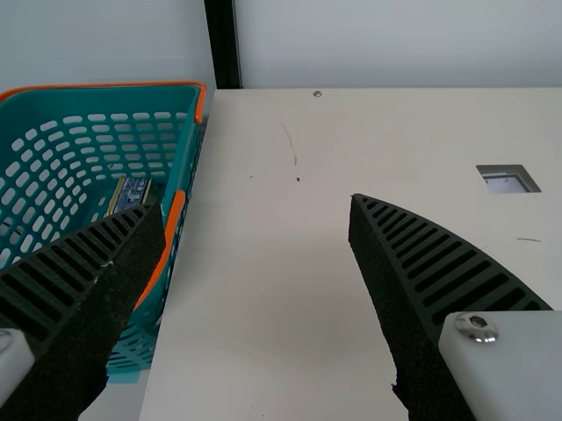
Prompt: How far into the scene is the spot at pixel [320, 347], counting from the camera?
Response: 30.3cm

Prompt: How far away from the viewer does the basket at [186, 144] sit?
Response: 39.6cm

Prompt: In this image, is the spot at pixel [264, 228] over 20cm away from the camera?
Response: Yes

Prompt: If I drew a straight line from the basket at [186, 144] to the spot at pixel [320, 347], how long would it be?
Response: 26.2cm

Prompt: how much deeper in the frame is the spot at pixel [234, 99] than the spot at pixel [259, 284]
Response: 21.6cm

